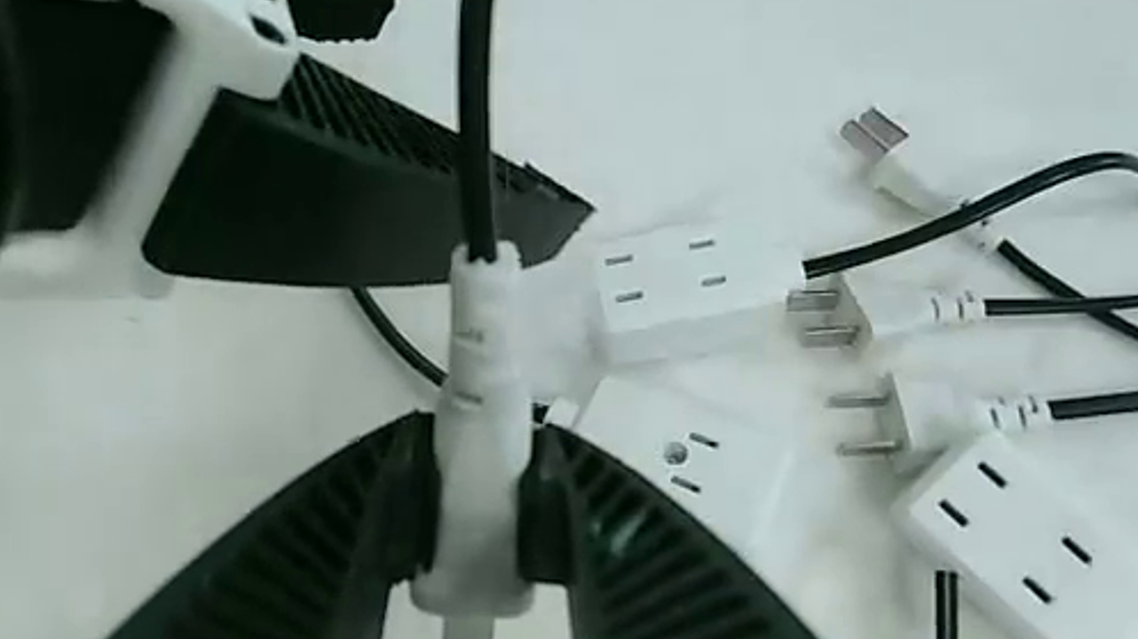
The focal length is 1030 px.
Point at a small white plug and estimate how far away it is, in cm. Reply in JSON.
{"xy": [859, 312], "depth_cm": 27.3}
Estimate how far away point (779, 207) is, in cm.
30.3
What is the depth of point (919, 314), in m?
0.274
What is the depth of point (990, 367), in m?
0.275
